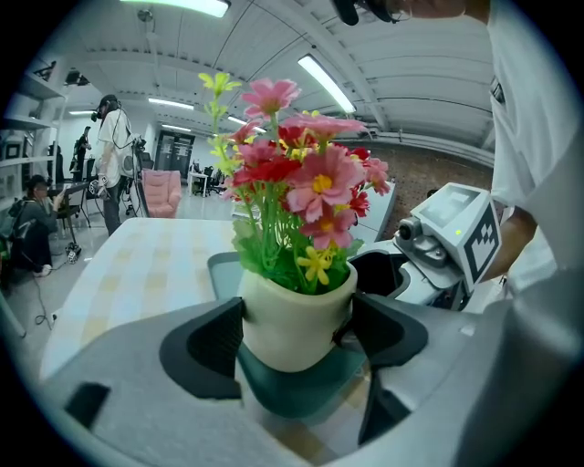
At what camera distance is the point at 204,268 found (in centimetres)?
18.9

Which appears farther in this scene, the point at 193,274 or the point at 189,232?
the point at 189,232

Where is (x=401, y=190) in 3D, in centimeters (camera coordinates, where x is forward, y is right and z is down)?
(221.8, 204.9, -77.4)

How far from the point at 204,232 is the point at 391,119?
337.7cm

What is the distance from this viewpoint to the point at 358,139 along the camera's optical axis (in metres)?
2.705

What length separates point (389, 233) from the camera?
2.441 m

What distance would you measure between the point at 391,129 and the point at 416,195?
5.098 ft

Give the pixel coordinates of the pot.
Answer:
[297, 314]

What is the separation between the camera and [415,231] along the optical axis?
128mm

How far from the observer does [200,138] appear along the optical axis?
4244 mm

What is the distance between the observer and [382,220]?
202.6 cm

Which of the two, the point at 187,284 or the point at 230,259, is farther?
the point at 230,259

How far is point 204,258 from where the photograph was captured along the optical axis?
21.2 cm

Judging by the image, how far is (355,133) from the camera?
257.5 cm

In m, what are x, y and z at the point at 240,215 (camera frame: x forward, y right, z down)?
(1.941, -0.812, -0.214)

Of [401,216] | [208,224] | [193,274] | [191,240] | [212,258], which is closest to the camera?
[193,274]

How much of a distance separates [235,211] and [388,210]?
8.086 feet

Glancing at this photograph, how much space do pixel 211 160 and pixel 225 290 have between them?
239.95 inches
